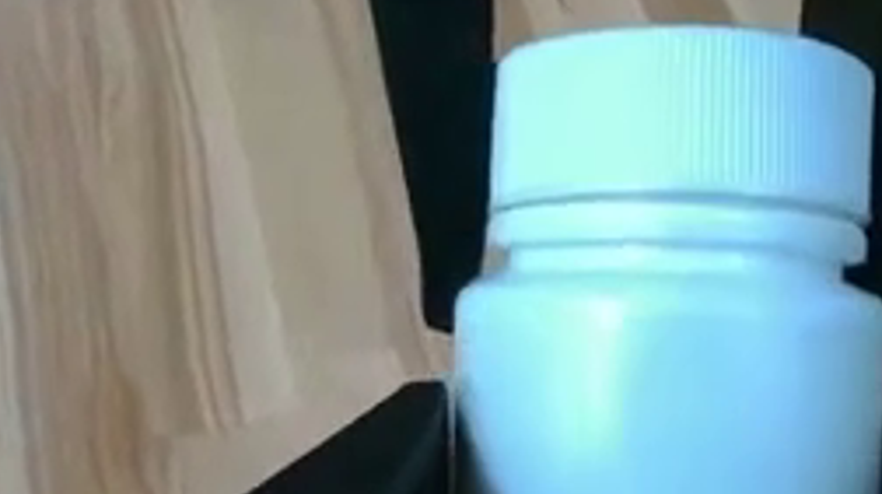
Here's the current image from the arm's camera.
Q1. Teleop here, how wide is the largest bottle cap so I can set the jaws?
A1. I'd put it at 1.3 centimetres.

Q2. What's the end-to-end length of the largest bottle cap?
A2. Roughly 3.2 centimetres at its longest.

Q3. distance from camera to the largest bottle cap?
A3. That's 9.0 centimetres.

